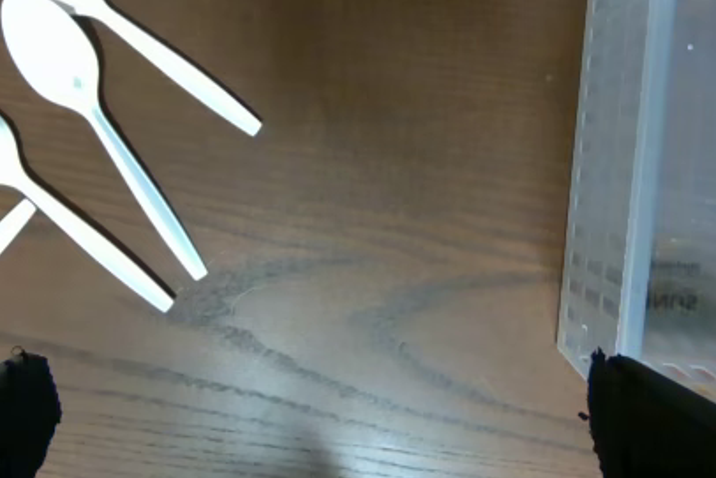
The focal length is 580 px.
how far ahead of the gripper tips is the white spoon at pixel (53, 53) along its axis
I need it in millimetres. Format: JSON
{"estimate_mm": 214}
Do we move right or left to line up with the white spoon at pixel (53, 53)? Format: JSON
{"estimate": "left"}
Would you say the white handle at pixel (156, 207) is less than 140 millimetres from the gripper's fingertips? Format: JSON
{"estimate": false}
